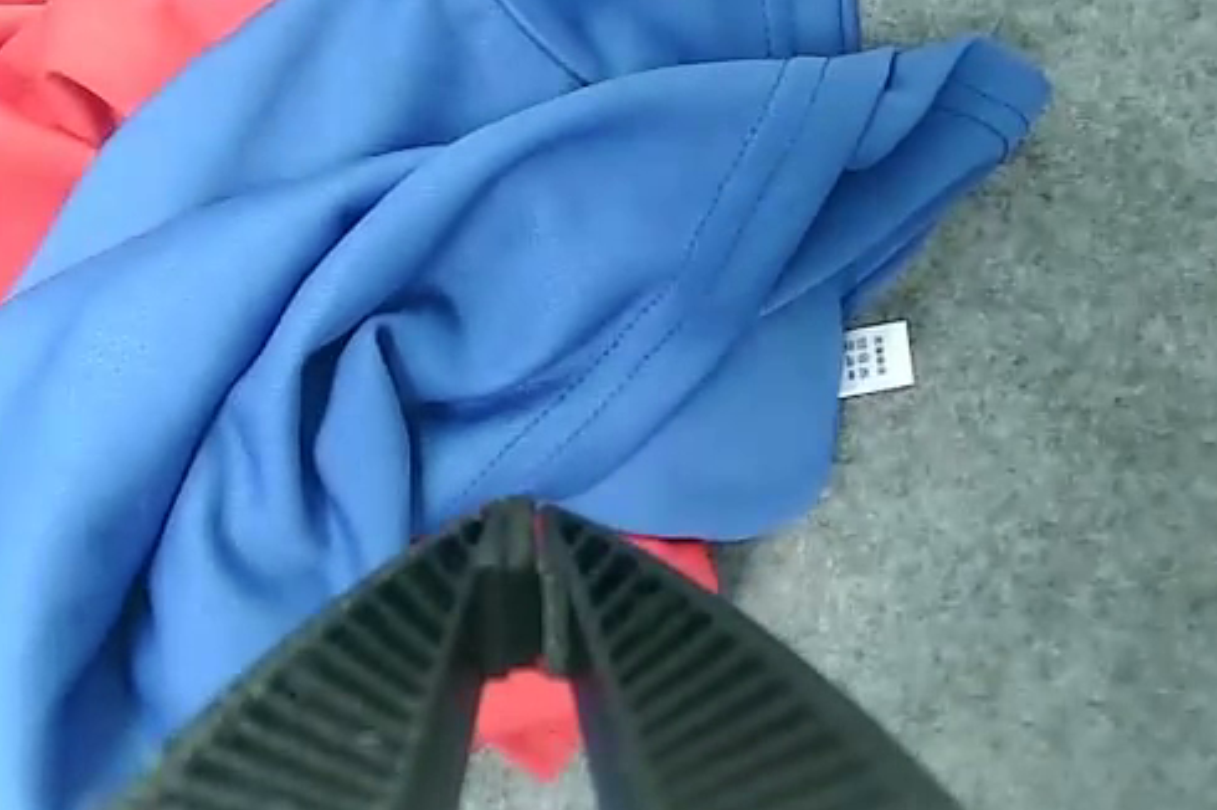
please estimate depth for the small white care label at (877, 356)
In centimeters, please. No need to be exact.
23cm
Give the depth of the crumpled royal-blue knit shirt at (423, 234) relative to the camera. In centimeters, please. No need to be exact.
20cm
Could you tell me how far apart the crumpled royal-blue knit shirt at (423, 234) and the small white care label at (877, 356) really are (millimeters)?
100mm
